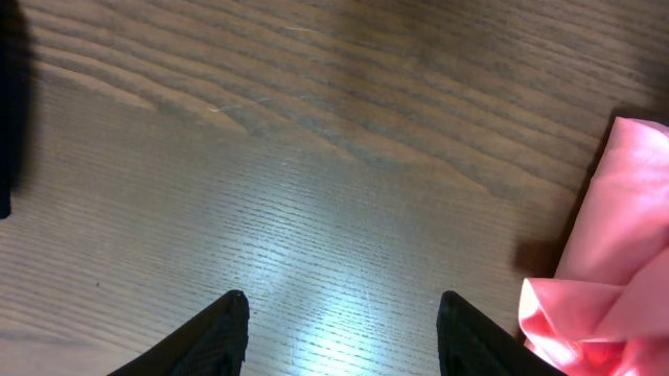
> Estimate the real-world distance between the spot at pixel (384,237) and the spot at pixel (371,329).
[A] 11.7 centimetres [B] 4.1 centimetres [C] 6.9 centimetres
C
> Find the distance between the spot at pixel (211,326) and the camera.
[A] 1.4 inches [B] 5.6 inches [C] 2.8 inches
C
